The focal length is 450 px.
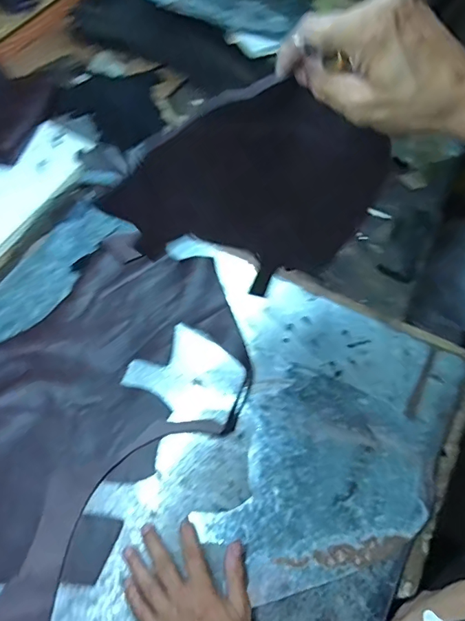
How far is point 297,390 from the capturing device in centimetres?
58.7

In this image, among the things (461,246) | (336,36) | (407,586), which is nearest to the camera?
(336,36)

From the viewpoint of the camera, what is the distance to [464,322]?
135.4 centimetres

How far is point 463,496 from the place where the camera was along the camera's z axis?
1441 mm

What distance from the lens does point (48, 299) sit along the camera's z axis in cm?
64.1

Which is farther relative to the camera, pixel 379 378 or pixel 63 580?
pixel 379 378

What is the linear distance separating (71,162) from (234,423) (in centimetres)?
50.0

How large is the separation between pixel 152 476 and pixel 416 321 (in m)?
1.01

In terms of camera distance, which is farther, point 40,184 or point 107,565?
point 40,184

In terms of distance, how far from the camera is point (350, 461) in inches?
21.48

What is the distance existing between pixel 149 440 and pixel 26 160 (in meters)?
0.50

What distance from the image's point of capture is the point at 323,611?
474mm

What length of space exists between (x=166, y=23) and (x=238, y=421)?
0.73m

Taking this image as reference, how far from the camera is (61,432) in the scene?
548 millimetres

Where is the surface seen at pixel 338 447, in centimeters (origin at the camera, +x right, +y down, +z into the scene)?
(13.0, 16.7, 55.3)

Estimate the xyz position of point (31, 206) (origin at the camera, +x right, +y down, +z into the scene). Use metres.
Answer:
(-0.315, -0.162, 0.708)

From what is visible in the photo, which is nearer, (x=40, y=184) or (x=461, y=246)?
(x=40, y=184)

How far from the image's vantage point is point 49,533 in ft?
1.61

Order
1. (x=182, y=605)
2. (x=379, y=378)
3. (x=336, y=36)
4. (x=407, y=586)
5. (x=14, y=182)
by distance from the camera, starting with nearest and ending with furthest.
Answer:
1. (x=336, y=36)
2. (x=182, y=605)
3. (x=407, y=586)
4. (x=379, y=378)
5. (x=14, y=182)

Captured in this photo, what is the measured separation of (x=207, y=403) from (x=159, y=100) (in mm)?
620

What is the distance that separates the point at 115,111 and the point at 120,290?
1.349 ft

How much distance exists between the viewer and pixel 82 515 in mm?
507

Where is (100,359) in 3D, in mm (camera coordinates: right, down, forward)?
(-175, 64, 597)
